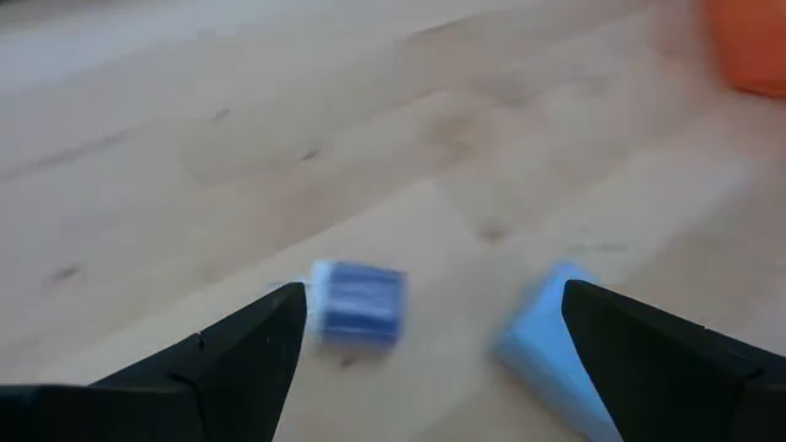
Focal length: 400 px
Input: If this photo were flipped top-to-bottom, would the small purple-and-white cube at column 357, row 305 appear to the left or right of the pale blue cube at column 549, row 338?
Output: Left.
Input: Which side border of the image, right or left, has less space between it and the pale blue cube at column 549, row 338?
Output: Right.
